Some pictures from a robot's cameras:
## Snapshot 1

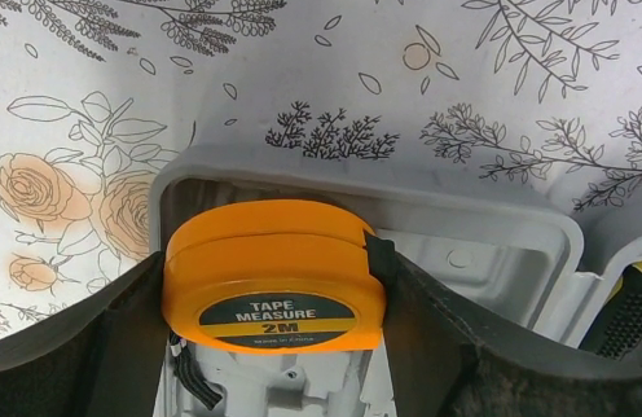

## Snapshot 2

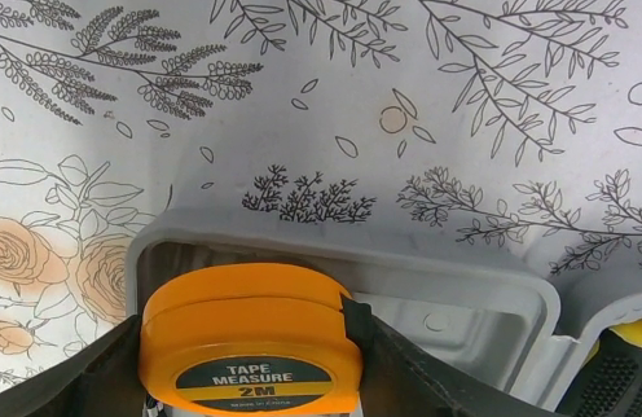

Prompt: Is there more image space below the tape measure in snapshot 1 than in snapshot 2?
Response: yes

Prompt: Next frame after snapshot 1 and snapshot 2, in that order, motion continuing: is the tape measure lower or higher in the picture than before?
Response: lower

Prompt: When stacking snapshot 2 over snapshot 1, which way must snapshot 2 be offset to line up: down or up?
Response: up

